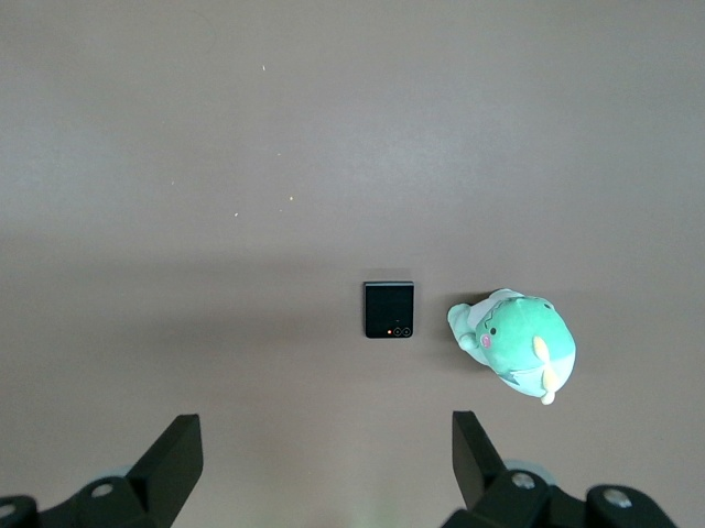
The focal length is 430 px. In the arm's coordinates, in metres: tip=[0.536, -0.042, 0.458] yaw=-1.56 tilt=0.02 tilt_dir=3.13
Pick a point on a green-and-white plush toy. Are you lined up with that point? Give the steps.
Green-and-white plush toy: pixel (514, 332)
Where the gripper would land: (344, 263)
Error right in the picture ~ 0.186 m
Error up in the picture ~ -0.056 m
Picture right, in the arm's axes = (cos(yaw), sin(yaw)) = (cos(-1.56), sin(-1.56)) = (0.011, -1.000)
Picture up, in the arm's axes = (-sin(yaw), cos(yaw)) = (1.000, 0.011)
Move = error right * picture right + error up * picture up = 0.186 * (0.011, -1.000) + (-0.056) * (1.000, 0.011) = (-0.054, -0.187) m
Goal = tip + move = (0.536, -0.042) + (-0.054, -0.187) = (0.482, -0.229) m
Length of the move = sqrt((-0.054)**2 + (-0.187)**2) = 0.195 m
Lined up (within 0.02 m)? 0.195 >= 0.02, so no
